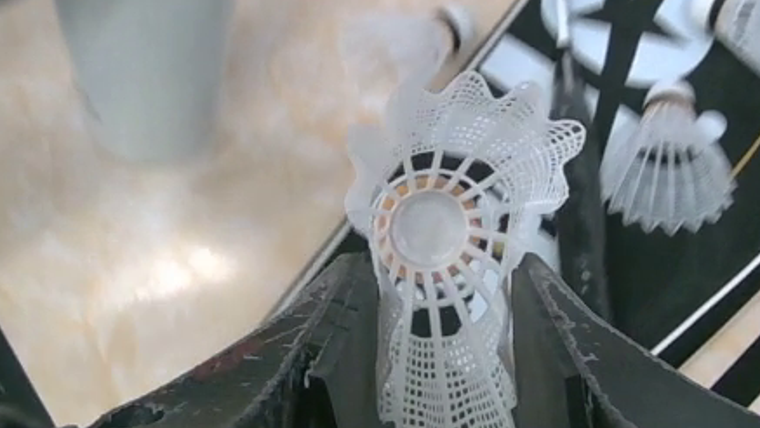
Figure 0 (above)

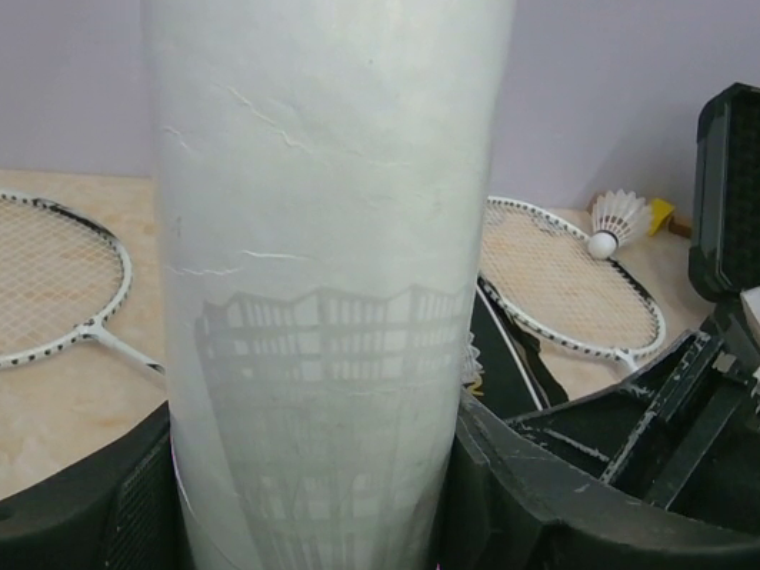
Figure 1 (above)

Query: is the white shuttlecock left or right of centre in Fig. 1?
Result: Right.
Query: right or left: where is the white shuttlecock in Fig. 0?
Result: Right.
